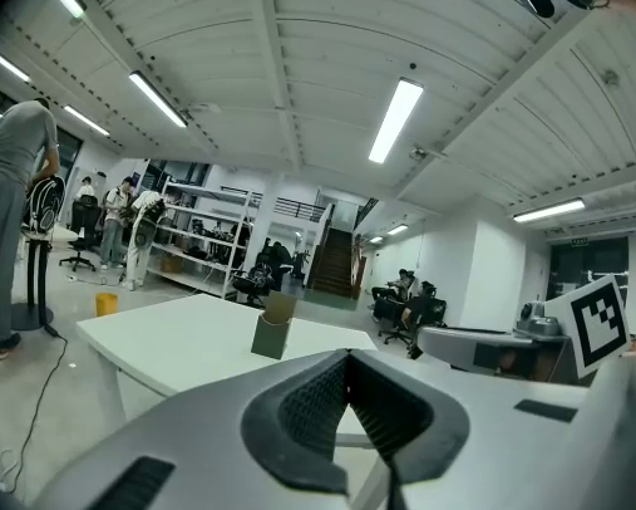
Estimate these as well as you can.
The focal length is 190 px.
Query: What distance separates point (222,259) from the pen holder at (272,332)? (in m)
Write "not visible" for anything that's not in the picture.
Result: 3.29 m
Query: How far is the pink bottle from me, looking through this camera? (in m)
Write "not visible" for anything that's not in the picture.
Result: not visible
